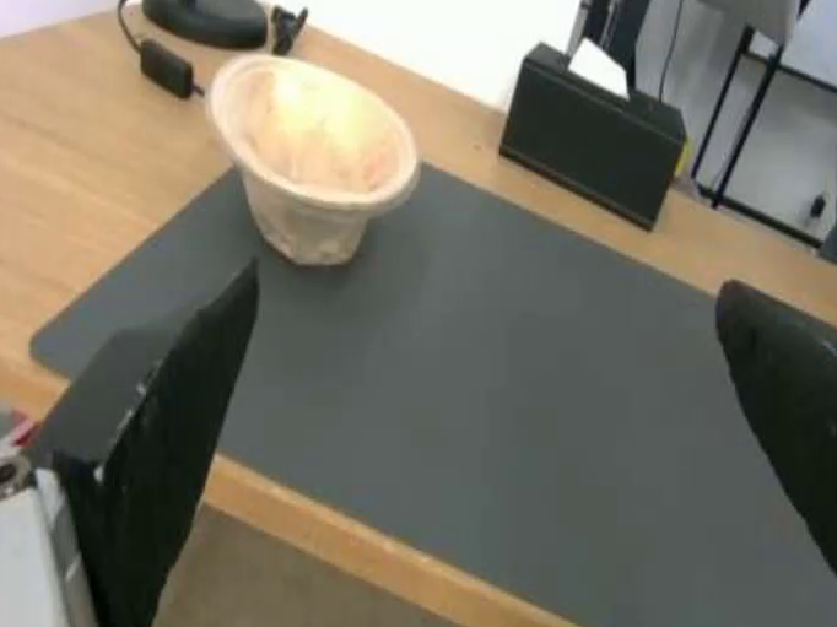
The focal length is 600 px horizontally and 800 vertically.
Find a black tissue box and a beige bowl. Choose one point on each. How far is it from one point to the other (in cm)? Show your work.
Black tissue box: at (610, 147), depth ≈ 66.2 cm
Beige bowl: at (324, 153), depth ≈ 48.9 cm
Offset in the image plane ≈ 28.7 cm
Depth offset = 66.2 - 48.9 = 17.3 cm
Distance = sqrt(offset in the image plane^2 + depth offset^2) = sqrt(28.7^2 + 17.3^2) = 33.5 cm
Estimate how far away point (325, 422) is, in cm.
33.4
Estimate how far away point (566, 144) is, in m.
0.675
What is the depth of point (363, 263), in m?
0.451
